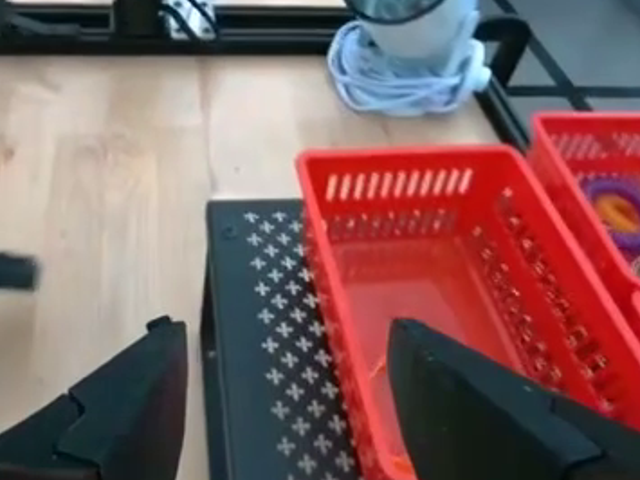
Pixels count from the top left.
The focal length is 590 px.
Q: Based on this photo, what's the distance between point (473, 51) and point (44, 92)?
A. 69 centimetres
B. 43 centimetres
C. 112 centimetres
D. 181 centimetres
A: B
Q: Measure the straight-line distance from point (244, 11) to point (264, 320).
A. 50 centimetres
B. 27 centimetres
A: A
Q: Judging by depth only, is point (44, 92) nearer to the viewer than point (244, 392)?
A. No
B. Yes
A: A
